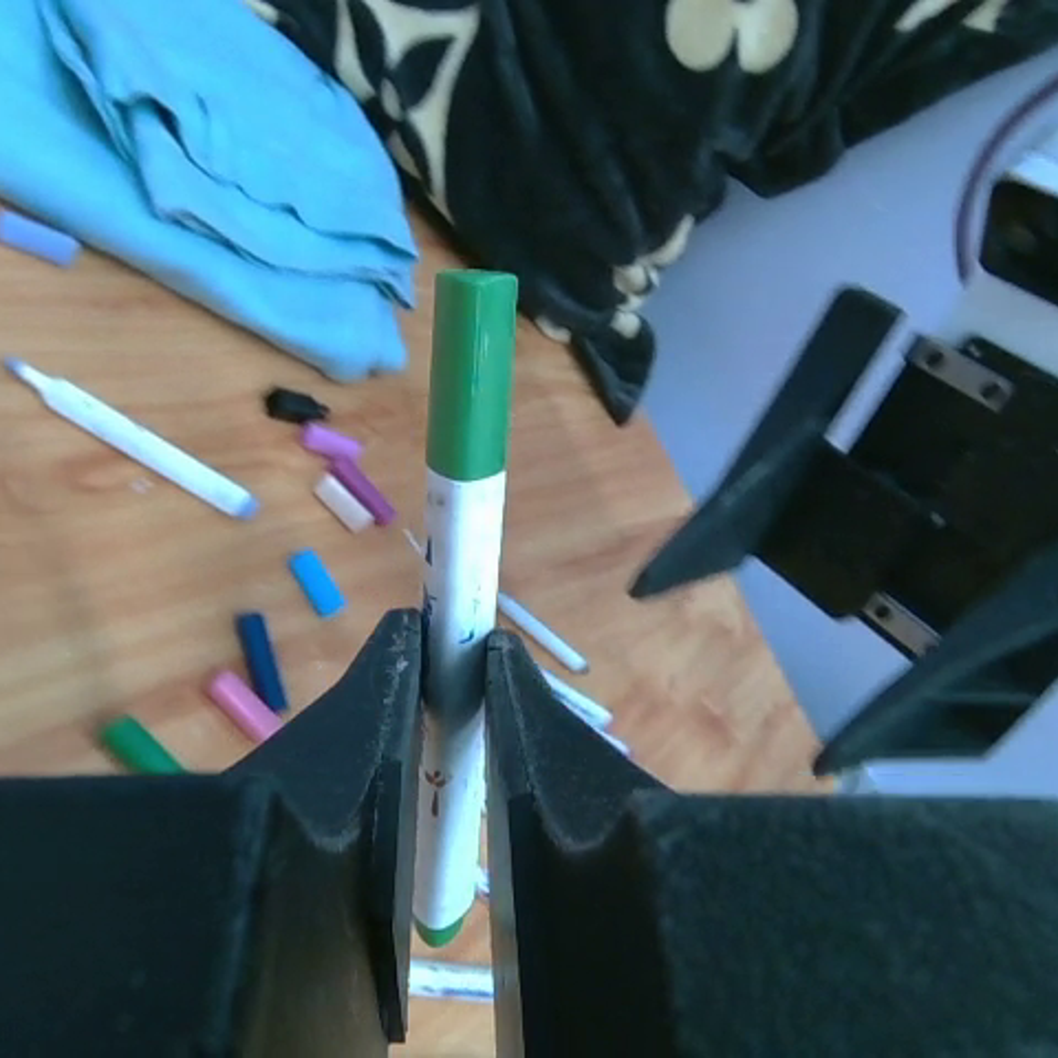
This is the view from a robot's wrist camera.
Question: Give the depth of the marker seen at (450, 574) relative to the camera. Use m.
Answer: Approximately 0.136 m.

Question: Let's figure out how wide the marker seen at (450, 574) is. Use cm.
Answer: Approximately 1.2 cm.

